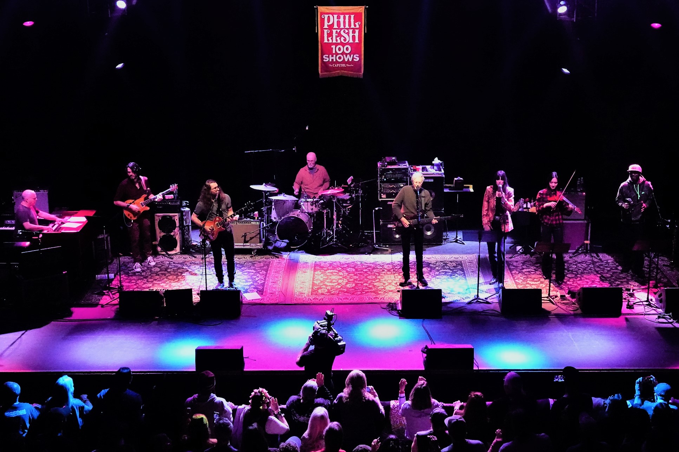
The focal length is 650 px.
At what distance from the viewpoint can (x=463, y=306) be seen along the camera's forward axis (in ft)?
32.8

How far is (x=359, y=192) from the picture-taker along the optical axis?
13.2 metres

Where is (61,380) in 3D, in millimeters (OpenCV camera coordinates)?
(-2576, 1431, 6023)

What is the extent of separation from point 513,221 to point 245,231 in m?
5.21

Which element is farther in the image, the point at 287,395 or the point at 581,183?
the point at 581,183

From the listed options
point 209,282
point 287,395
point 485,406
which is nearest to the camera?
point 485,406

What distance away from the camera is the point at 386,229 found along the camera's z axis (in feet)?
43.3

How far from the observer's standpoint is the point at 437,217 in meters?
10.6

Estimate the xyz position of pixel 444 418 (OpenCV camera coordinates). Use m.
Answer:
(0.85, 1.56, 5.27)

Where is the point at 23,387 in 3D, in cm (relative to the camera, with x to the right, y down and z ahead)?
(-373, 191, 768)

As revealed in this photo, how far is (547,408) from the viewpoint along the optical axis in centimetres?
586

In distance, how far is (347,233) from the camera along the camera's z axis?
44.4ft

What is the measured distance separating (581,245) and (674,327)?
341 cm

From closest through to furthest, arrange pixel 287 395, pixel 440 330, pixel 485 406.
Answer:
1. pixel 485 406
2. pixel 287 395
3. pixel 440 330

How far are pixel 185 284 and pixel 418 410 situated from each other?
624 cm

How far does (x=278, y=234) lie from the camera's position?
12.5 m

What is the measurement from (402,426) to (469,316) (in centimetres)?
380

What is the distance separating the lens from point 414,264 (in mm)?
11953

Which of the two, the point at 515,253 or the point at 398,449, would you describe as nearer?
the point at 398,449

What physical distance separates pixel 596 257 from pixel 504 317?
11.5ft

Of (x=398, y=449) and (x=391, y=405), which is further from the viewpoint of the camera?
(x=391, y=405)

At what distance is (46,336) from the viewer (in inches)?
355

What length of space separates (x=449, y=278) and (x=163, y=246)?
18.0 ft
